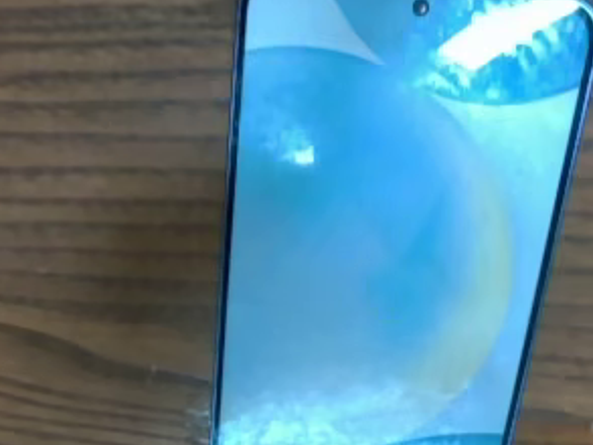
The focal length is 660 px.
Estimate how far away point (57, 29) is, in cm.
14.5
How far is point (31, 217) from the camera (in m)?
0.159
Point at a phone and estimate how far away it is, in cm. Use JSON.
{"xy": [411, 77], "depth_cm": 13.8}
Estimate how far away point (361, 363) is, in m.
0.159
